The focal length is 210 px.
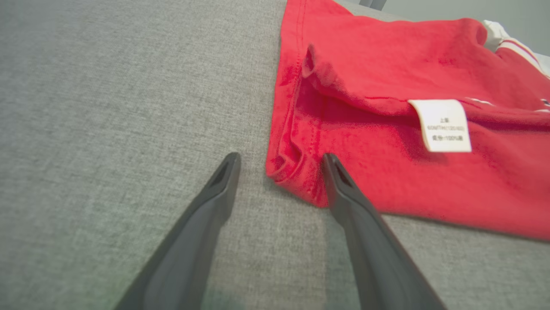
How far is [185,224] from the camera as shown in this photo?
6.7cm

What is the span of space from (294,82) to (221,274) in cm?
10.2

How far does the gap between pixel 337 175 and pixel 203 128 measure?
0.067 m

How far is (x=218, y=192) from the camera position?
7.7 cm

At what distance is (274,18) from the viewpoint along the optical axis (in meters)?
0.180

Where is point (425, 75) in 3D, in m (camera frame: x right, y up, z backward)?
(0.117, 0.055, -0.158)

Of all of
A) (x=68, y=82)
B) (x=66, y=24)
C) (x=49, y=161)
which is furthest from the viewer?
(x=66, y=24)

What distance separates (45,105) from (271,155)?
112 mm

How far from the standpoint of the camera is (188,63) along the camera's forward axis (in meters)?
0.126

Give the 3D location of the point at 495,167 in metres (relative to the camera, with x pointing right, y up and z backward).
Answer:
(0.123, -0.012, -0.111)

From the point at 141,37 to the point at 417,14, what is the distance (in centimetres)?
70.0

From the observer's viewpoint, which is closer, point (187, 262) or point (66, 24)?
point (187, 262)

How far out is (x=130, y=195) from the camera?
0.267 ft

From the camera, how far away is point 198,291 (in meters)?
0.062

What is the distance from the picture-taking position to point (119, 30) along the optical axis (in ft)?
0.438

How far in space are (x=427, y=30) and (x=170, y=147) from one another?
0.232 m

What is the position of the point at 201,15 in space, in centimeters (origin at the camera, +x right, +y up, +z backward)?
(-5.7, 10.2, -16.1)

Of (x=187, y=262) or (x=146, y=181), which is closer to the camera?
(x=187, y=262)

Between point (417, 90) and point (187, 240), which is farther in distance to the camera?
point (417, 90)

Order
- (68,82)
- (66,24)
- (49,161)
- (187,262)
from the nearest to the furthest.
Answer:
(187,262)
(49,161)
(68,82)
(66,24)

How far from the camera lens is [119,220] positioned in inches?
3.00

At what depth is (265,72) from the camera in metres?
0.134

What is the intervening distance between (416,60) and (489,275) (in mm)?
153
